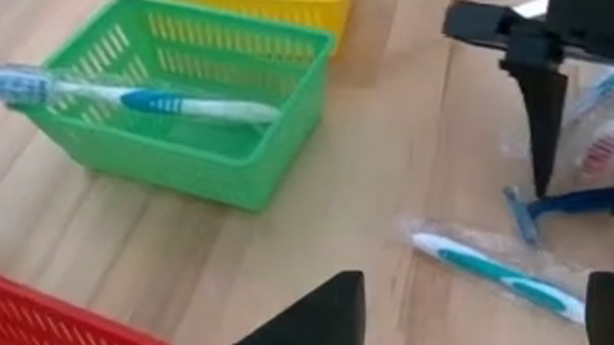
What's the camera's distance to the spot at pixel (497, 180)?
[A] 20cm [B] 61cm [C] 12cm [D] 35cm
D
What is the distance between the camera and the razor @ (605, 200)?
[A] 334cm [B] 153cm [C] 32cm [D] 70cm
C
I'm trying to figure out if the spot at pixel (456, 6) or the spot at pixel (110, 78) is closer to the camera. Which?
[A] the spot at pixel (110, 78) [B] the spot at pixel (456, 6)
B
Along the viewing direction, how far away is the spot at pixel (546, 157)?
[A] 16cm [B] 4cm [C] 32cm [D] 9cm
C
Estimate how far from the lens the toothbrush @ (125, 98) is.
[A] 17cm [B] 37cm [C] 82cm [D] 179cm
B
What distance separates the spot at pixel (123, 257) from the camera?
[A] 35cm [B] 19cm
A
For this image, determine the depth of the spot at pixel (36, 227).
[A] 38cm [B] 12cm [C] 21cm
A
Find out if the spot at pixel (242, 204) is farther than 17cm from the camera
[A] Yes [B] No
A
